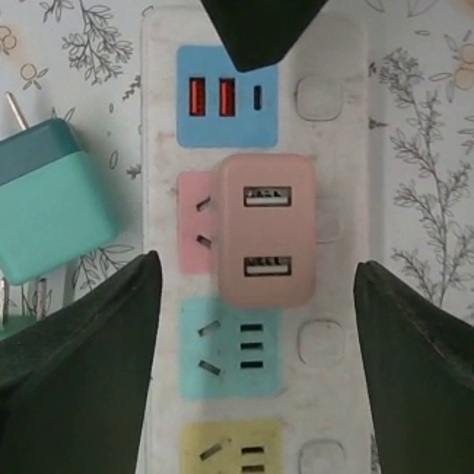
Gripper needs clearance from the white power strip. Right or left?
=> left
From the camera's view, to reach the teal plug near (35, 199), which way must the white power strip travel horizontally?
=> left
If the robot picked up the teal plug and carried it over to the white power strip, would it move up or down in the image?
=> down
